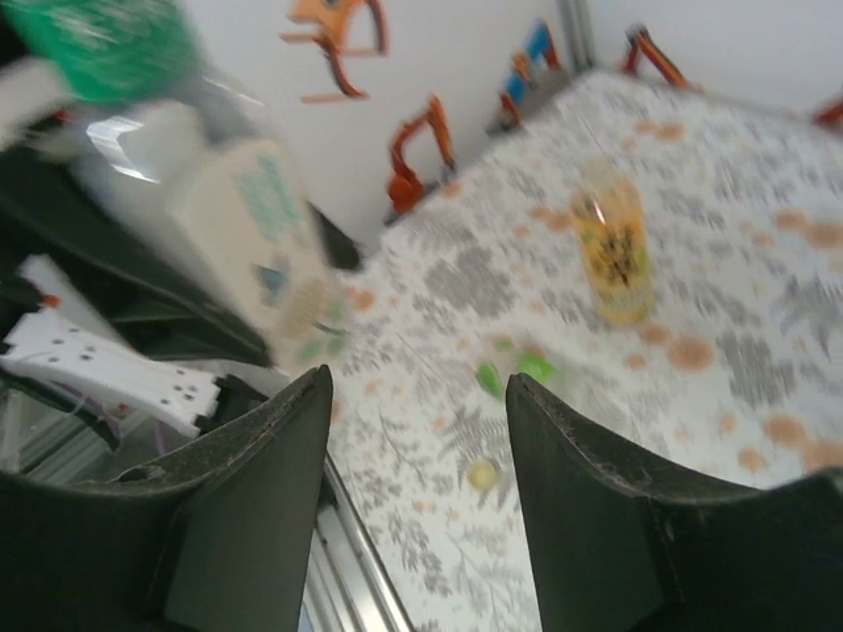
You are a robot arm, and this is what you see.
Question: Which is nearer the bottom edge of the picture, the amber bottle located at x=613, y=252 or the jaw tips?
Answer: the jaw tips

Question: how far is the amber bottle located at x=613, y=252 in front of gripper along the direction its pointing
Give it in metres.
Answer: approximately 0.270 m

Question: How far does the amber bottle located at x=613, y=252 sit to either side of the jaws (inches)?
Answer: 6.8 in to the right

